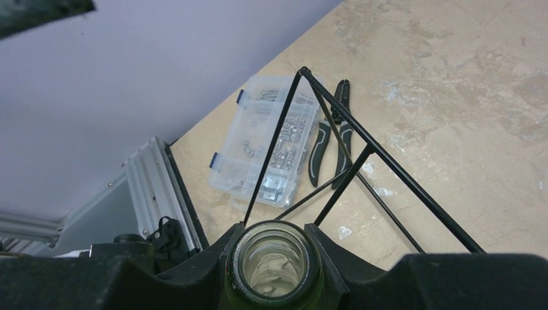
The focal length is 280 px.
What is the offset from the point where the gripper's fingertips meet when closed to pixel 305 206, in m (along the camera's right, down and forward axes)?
(0.039, 0.032, 0.247)

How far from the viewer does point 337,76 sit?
0.46 m

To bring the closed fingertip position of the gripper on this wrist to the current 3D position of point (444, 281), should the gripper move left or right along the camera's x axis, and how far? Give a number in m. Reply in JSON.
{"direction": "right", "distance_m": 0.022}

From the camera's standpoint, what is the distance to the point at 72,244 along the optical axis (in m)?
0.56

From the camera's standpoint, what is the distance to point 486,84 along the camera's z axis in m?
0.35

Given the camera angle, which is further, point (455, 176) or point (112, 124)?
point (112, 124)

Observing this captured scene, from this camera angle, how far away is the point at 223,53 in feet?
1.72

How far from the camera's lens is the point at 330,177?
1.294 ft

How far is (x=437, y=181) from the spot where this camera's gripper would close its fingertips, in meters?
0.27

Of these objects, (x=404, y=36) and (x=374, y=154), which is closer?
(x=374, y=154)

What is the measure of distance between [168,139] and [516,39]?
0.61 metres

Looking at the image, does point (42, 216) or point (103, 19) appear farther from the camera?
point (42, 216)

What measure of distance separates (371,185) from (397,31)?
25.7cm

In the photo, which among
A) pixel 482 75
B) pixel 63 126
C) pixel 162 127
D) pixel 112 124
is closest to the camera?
pixel 482 75

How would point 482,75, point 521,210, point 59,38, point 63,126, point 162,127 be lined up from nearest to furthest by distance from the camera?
1. point 521,210
2. point 482,75
3. point 59,38
4. point 63,126
5. point 162,127

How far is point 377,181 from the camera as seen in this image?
1.200 ft

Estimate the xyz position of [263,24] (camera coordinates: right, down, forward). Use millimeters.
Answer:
(-29, -249, 520)

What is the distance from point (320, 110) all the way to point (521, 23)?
0.937 ft

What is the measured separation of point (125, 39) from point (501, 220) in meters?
0.55

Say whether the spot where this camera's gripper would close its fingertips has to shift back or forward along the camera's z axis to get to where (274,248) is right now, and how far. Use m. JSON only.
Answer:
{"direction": "back", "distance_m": 0.051}

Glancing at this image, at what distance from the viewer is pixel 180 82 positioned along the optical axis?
1.719 ft

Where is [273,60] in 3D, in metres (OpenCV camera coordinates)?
(-0.010, -0.187, 0.536)

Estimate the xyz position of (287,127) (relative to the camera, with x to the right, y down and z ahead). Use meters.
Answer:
(0.014, -0.048, 0.441)

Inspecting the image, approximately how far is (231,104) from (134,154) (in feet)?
0.78

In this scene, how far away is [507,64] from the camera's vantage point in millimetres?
354

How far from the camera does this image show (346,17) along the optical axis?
502mm

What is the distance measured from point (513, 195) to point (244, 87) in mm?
420
